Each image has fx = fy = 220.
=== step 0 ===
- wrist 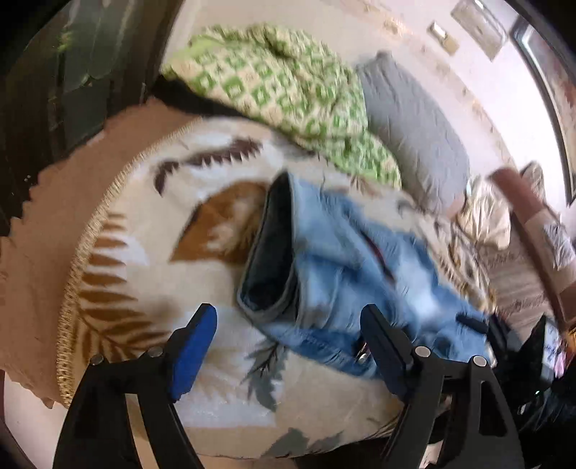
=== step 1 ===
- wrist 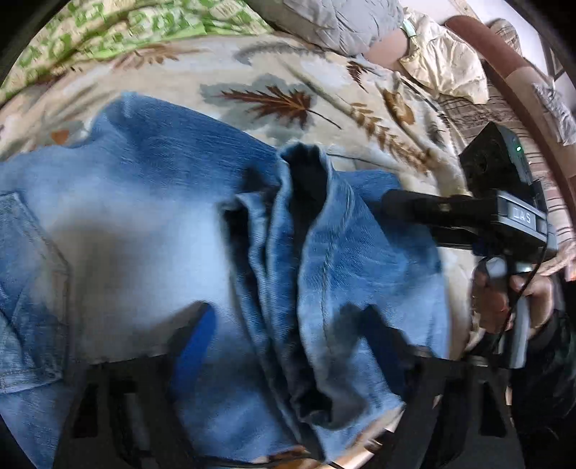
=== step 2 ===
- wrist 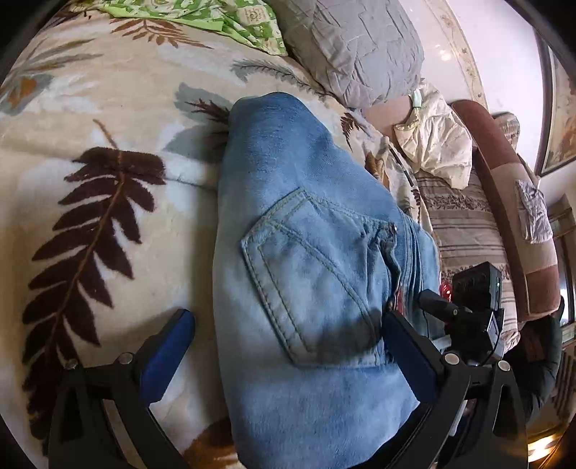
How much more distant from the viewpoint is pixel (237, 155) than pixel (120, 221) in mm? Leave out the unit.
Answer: 28
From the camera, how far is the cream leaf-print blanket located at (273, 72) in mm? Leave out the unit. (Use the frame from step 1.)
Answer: 222
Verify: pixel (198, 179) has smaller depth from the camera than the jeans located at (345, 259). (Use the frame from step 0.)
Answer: no
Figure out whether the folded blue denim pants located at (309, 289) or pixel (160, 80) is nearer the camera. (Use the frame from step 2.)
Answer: folded blue denim pants located at (309, 289)
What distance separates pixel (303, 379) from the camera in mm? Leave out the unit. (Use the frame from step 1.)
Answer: 93
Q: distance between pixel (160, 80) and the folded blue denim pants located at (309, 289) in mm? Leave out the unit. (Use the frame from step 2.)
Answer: 201
